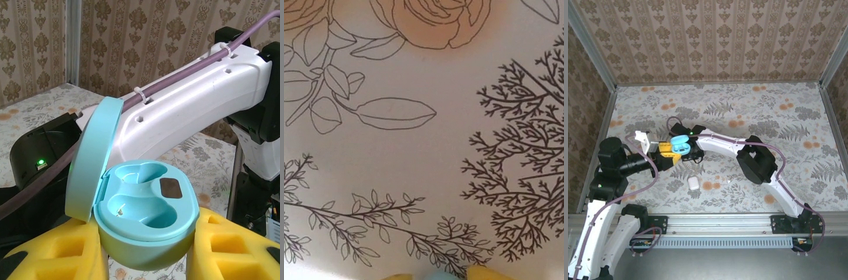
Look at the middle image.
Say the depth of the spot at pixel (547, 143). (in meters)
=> 0.081 meters or so.
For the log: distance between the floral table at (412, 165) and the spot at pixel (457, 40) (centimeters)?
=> It comes to 3.3 centimeters.
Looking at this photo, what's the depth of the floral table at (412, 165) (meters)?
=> Roughly 0.089 meters.
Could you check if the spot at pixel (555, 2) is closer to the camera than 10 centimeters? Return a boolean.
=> true
